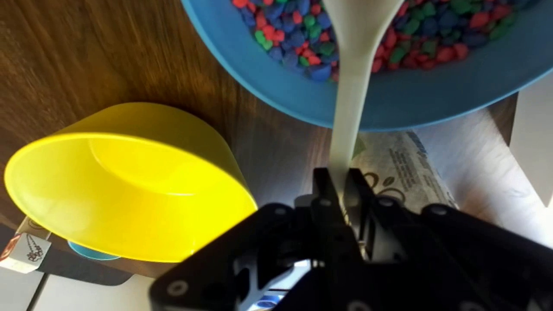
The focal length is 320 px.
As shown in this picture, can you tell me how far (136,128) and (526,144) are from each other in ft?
0.933

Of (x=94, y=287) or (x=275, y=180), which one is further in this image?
(x=94, y=287)

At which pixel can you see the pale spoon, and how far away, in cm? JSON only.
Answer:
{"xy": [351, 86], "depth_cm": 13.0}

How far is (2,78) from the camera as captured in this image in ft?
0.750

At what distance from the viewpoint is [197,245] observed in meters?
0.304

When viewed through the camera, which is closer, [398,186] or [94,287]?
[398,186]

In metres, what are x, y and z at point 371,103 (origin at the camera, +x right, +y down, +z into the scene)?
(0.050, -0.029, 0.172)

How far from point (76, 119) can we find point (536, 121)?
35.4 centimetres

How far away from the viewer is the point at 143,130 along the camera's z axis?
0.609ft

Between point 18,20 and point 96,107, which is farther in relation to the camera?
point 96,107

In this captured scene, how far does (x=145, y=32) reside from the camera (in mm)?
202

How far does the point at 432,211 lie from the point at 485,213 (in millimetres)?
301

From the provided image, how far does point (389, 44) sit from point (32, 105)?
26.4cm

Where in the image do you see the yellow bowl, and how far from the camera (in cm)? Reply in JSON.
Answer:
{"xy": [129, 203], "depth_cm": 30.5}

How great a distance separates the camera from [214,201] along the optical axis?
0.310 metres

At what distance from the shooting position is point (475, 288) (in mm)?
75

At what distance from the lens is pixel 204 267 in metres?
0.091

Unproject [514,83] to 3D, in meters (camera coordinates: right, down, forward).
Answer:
(0.108, -0.034, 0.146)

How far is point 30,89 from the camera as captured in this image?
0.235 m

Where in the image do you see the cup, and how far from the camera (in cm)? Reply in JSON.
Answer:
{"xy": [397, 168], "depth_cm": 20.5}
